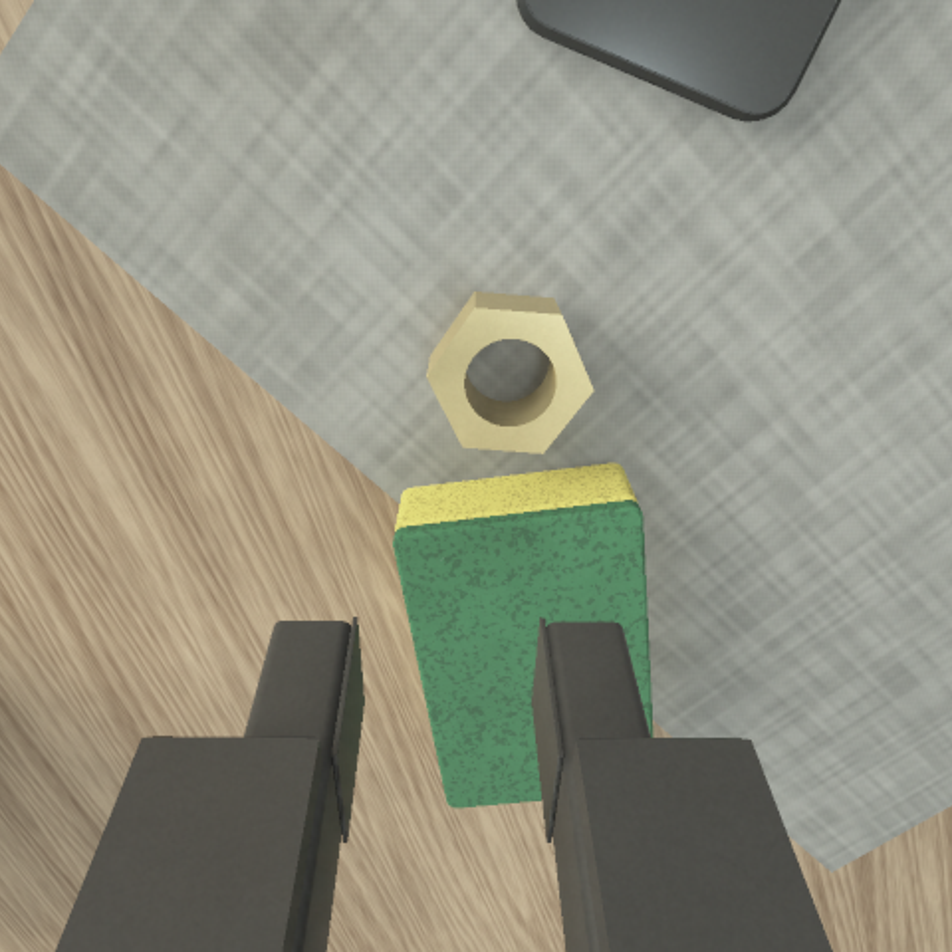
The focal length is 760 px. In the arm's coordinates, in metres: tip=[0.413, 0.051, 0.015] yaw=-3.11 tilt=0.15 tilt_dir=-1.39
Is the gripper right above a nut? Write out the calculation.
Nut: at (524, 413)
Going straight down, the gripper lands at: (458, 429)
Error right in the image ≈ 0.018 m
Error up in the image ≈ 0.010 m
Image right, in the arm's axes = (cos(yaw), sin(yaw)) = (cos(-3.11), sin(-3.11)) = (-1.000, -0.032)
Image up, in the arm's axes = (-sin(yaw), cos(yaw)) = (0.032, -1.000)
Move = error right * image right + error up * image up = 0.018 * (-1.000, -0.032) + 0.010 * (0.032, -1.000) = (-0.018, -0.011) m
New position = tip + move = (0.413, 0.051) + (-0.018, -0.011) = (0.395, 0.040) m
Distance to move = sqrt((-0.018)^2 + (-0.011)^2) = 0.021 m
Lined up (within 0.02 m)? 0.021 >= 0.02, so no
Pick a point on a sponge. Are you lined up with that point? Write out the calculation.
Sponge: at (494, 603)
Going straight down, the gripper lands at: (458, 429)
Error right in the image ≈ 0.011 m
Error up in the image ≈ -0.040 m
Image right, in the arm's axes = (cos(yaw), sin(yaw)) = (cos(-3.11), sin(-3.11)) = (-1.000, -0.032)
Image up, in the arm's axes = (-sin(yaw), cos(yaw)) = (0.032, -1.000)
Move = error right * image right + error up * image up = 0.011 * (-1.000, -0.032) + (-0.040) * (0.032, -1.000) = (-0.012, 0.040) m
New position = tip + move = (0.413, 0.051) + (-0.012, 0.040) = (0.401, 0.091) m
Distance to move = sqrt((-0.012)^2 + 0.040^2) = 0.042 m
Lined up (within 0.02 m)? 0.042 >= 0.02, so no
